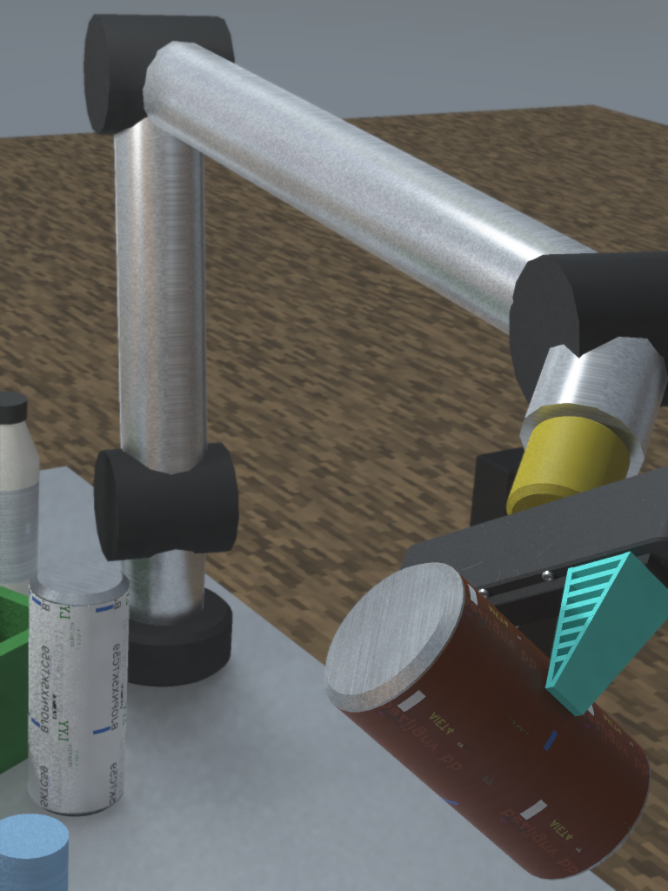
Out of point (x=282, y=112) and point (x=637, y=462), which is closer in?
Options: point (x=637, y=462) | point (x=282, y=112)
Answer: point (x=637, y=462)
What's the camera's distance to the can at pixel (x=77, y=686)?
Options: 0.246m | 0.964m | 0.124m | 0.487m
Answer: 0.964m
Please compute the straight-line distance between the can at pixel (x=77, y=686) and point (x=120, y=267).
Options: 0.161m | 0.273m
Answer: 0.273m
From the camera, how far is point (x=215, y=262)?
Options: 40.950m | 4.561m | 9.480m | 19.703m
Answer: 4.561m
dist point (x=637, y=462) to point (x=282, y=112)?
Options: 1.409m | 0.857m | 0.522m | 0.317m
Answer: 0.317m
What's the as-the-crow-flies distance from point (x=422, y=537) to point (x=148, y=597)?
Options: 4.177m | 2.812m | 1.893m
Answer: 1.893m
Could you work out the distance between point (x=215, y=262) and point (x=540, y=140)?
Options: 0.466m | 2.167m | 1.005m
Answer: 2.167m
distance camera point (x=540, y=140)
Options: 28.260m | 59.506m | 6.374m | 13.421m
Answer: 6.374m
